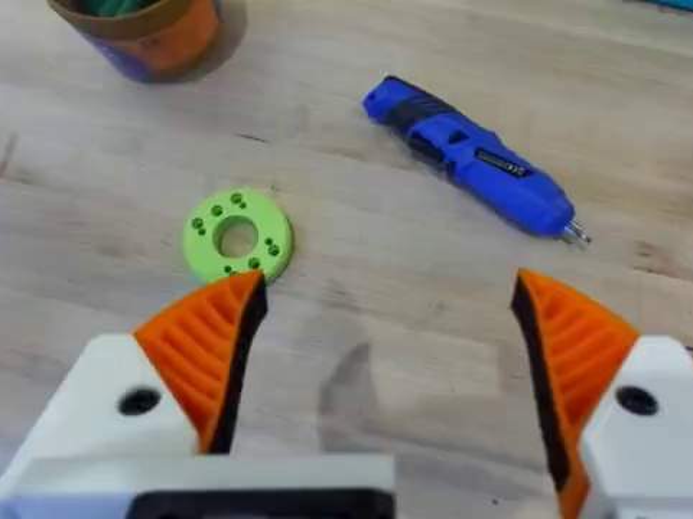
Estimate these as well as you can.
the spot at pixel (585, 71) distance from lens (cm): 36.6
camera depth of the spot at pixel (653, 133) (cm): 34.6
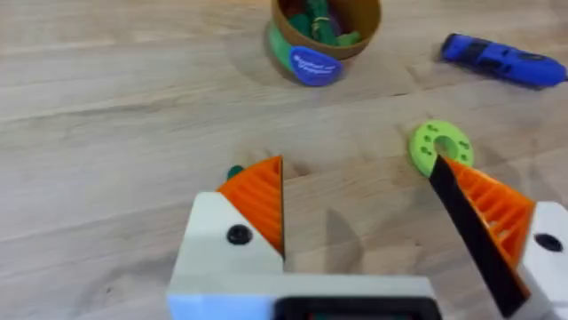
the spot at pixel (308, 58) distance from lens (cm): 41.3
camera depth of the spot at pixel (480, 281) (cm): 40.7
